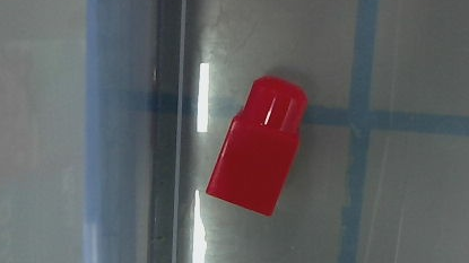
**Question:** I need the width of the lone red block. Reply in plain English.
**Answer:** 31 millimetres

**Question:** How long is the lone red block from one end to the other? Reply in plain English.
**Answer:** Roughly 59 millimetres.

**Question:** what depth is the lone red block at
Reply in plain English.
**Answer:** Maybe 225 millimetres.

